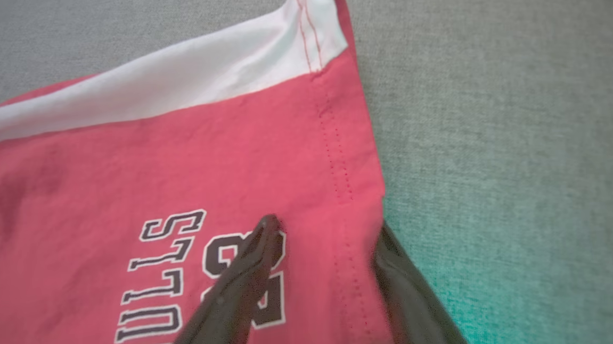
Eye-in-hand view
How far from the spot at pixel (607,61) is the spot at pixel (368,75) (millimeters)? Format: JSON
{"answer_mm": 103}
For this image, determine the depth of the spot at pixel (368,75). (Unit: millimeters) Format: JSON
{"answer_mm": 125}
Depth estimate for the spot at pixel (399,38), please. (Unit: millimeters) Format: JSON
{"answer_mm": 130}
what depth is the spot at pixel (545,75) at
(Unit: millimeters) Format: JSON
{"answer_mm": 108}
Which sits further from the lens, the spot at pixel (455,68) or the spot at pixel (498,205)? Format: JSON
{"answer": "spot at pixel (455,68)"}
